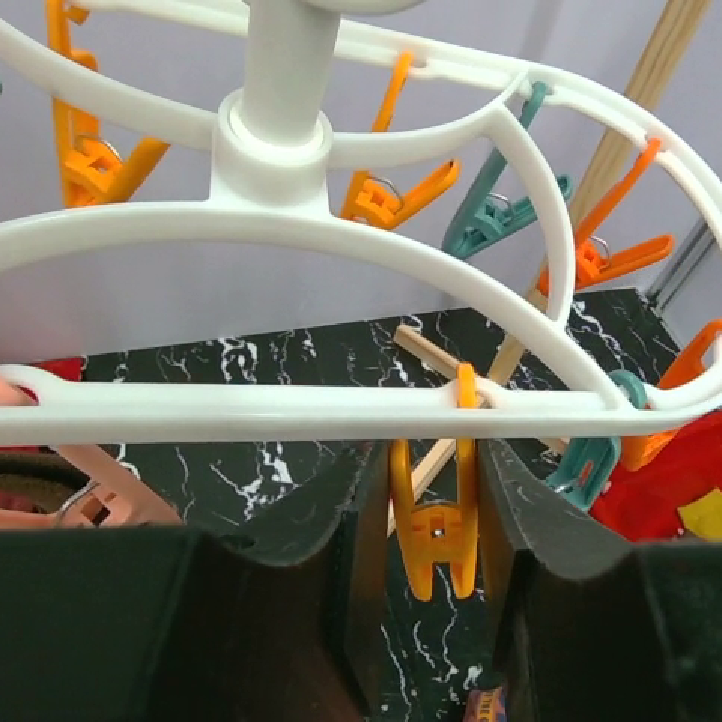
Work out how far the gripper fingertips are from the orange peg at [433, 530]. Report lengths in centimeters. Reply in plain English. 2.4 cm.
